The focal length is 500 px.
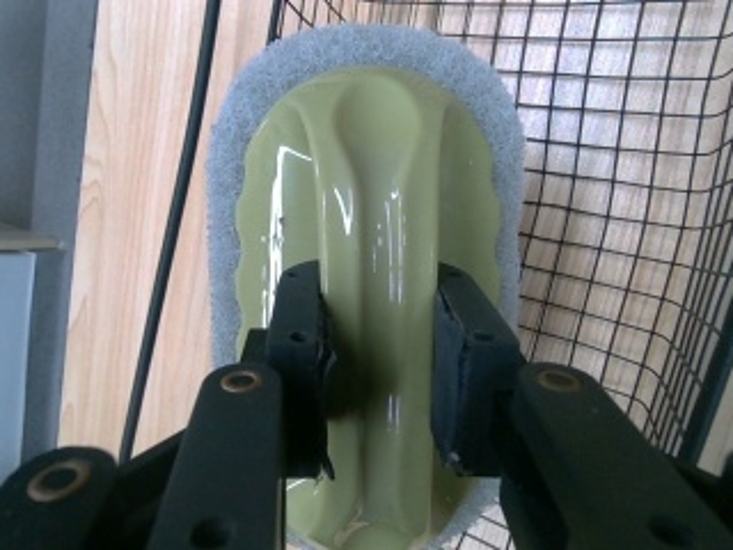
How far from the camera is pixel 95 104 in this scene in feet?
1.04

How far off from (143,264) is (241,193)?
233 millimetres

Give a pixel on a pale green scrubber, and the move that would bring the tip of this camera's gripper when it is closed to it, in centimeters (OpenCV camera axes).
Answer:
(374, 182), offset (0.2, -2.3, -2.5)

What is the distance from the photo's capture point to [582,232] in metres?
0.21

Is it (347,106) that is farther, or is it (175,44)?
(175,44)

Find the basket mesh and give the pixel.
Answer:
[637, 173]

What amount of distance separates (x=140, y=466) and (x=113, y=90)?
31.8 cm

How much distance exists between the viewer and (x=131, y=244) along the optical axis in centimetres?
31.3

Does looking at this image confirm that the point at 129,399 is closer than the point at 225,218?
No

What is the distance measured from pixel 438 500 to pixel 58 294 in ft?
4.70

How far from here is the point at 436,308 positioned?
0.292 ft

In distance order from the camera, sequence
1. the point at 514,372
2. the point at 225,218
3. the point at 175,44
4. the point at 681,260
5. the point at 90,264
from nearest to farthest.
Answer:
the point at 514,372
the point at 225,218
the point at 681,260
the point at 175,44
the point at 90,264

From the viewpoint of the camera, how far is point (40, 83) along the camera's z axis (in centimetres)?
125.2

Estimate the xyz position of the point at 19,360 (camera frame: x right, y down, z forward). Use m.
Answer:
(-0.924, 0.230, 1.231)

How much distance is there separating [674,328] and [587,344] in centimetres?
3.0

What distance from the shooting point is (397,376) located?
89 millimetres

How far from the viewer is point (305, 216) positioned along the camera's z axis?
0.10 m

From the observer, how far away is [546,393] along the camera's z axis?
71mm

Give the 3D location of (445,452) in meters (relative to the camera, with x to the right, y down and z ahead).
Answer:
(0.013, 0.030, 0.084)
